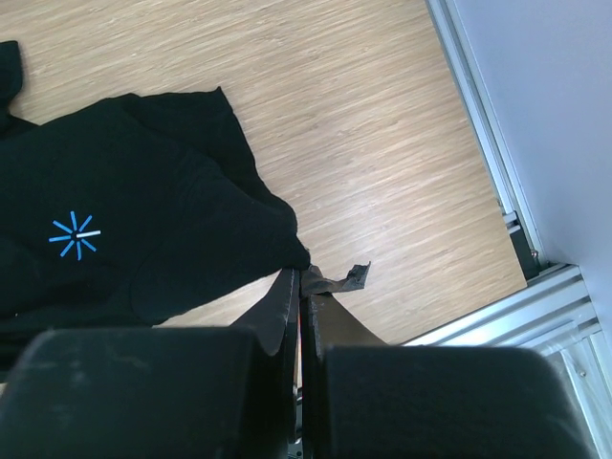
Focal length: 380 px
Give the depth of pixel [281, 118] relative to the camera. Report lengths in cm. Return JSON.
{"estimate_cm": 42.1}
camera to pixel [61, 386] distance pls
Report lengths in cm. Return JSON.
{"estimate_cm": 3.2}
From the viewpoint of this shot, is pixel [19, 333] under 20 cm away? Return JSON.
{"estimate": false}
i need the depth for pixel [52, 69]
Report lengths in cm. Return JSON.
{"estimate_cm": 39.7}
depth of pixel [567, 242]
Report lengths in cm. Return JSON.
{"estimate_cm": 45.7}
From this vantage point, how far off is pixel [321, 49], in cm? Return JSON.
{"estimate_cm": 42.1}
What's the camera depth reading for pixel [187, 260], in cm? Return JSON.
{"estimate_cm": 40.5}
